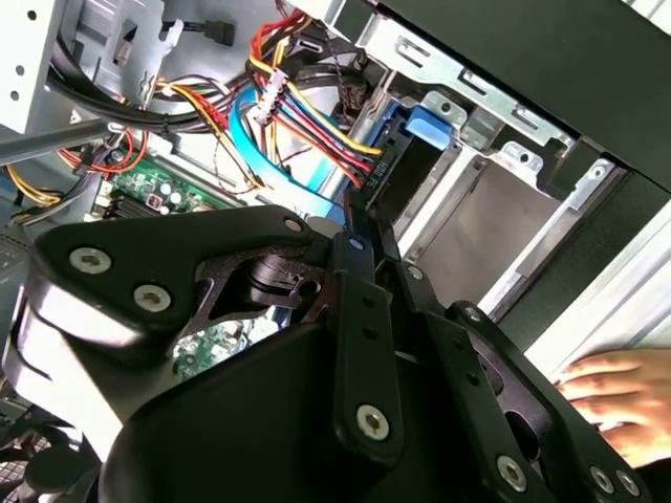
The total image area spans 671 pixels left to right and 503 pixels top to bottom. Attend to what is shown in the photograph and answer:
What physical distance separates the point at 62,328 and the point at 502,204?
229 mm

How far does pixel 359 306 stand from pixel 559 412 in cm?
5.2

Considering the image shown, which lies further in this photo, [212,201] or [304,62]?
[212,201]

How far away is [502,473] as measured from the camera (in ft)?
0.217

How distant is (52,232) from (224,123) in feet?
0.568

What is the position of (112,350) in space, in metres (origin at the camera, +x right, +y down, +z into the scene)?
(-0.036, 0.016, 0.067)

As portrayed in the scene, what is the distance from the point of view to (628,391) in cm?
33.5

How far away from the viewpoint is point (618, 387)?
1.112ft

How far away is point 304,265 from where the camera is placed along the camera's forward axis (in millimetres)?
110

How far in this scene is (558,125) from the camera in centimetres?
14.1

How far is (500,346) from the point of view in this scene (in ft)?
0.369

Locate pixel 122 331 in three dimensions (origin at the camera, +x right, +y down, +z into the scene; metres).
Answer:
(-0.033, 0.013, 0.064)

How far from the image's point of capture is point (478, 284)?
228 mm

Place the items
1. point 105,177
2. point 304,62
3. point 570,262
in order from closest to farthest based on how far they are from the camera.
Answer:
point 570,262
point 304,62
point 105,177

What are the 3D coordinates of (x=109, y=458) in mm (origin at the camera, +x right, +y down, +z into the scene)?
(-30, 28, 54)

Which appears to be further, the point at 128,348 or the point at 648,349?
the point at 648,349

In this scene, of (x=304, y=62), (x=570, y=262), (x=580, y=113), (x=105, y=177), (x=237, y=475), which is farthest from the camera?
(x=105, y=177)

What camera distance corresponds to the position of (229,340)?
1.205 feet

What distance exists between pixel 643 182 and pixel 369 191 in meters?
0.095

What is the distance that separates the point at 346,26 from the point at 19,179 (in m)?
0.249

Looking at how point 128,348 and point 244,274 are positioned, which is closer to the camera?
point 128,348

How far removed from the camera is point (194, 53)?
0.288 m

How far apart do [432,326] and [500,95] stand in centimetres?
8.6
